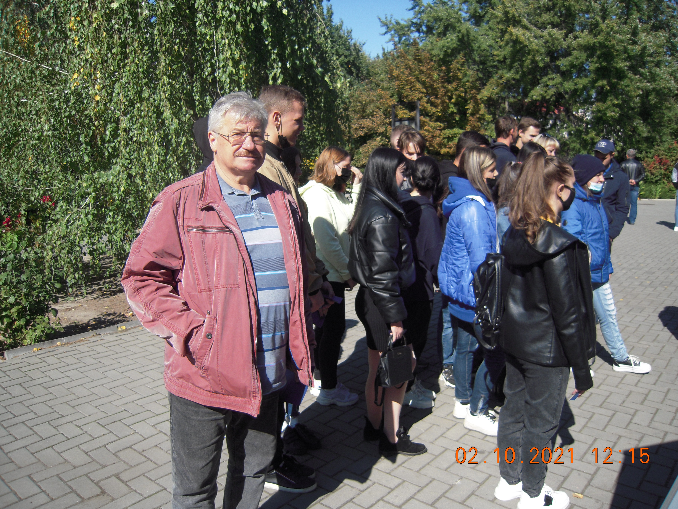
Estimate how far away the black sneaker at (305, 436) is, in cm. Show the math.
Edge pixels: (298, 422), (317, 449)
Real size across the line of sight ≈ 18.5 cm
Apparent size = √((317 - 298)² + (449 - 422)²) = 33 px
Focal length ≈ 550 px
Distance = focal length × real size / apparent size = 550 × 18.5 / 33 = 308.3 cm
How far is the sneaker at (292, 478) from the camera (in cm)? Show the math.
Edge pixels: (265, 475), (316, 484)
Real size across the line of sight ≈ 25.1 cm
Apparent size = √((316 - 265)² + (484 - 475)²) = 52 px
Distance = focal length × real size / apparent size = 550 × 25.1 / 52 = 265.5 cm
